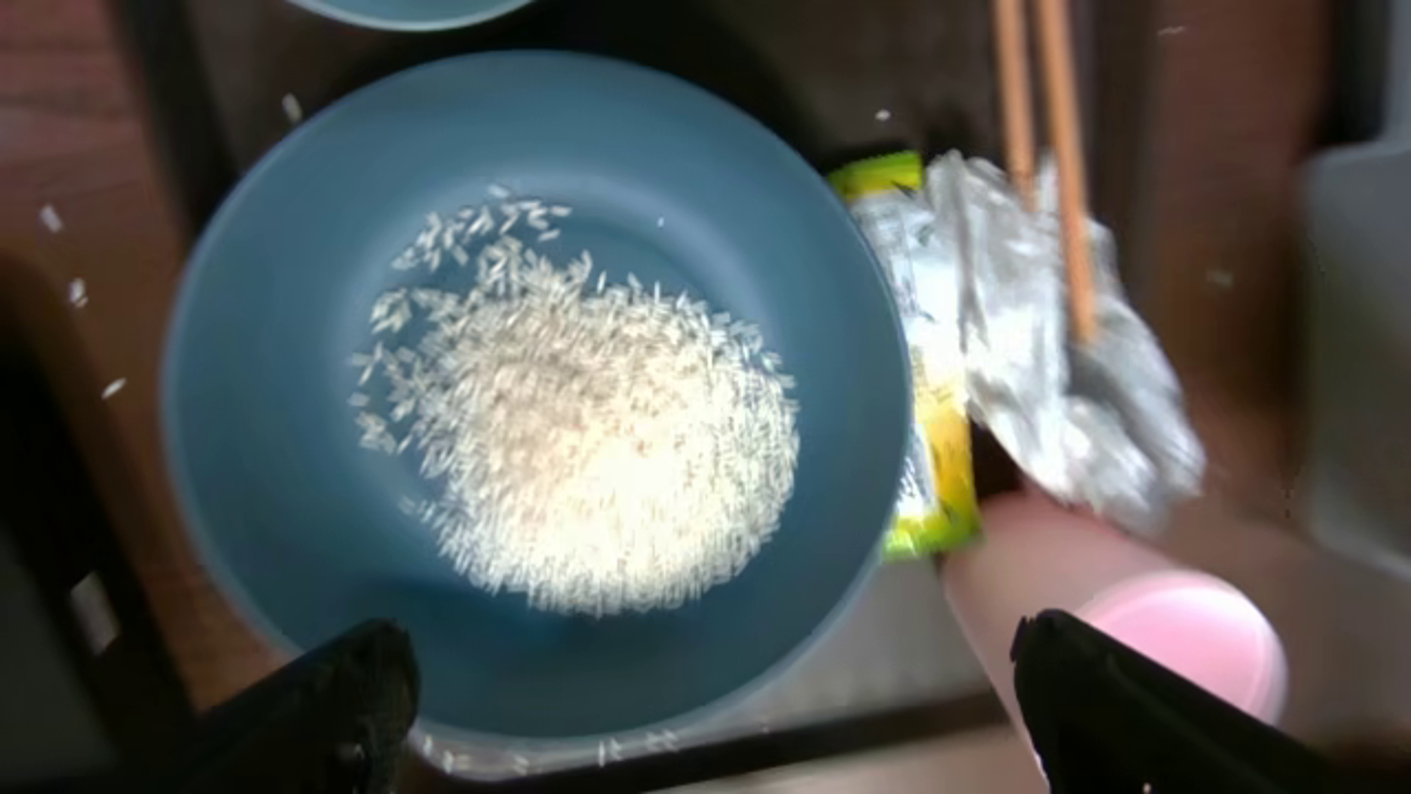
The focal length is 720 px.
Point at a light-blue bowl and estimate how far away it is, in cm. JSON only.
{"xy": [708, 212], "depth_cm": 22.4}
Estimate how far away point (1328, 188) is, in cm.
24.9
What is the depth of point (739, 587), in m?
0.243
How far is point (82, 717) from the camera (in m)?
0.219
